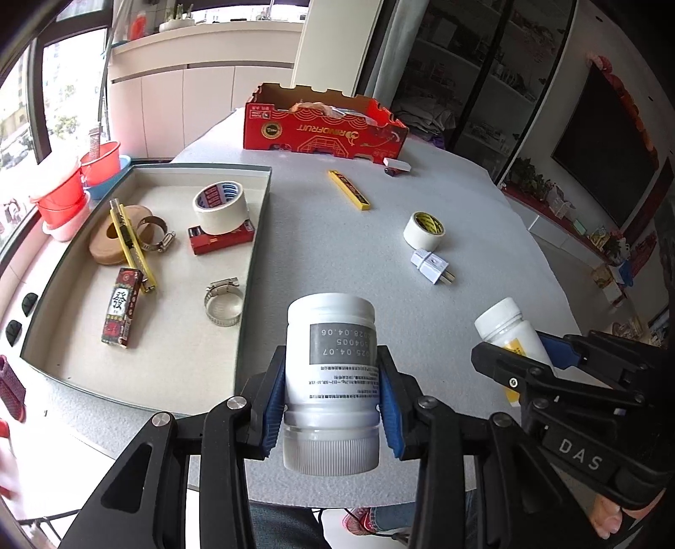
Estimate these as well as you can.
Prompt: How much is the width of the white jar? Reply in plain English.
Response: To fit around the white jar, the fingers should spread 4 cm.

